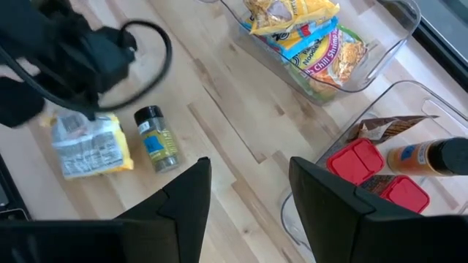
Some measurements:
how much further forward from fingertips to the seasoning bottle located at column 156, row 136
Use cm. Answer in JSON.

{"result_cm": 24.2}

Is the target, the black lid located at column 148, row 112, left or right of where the fingers are? Answer in JSON.

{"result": "left"}

What's the sideways correction so the jaws line up with the seasoning bottle located at column 156, row 136 (cm)? Answer in JSON. Use signs: + is left.

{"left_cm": 12.7}

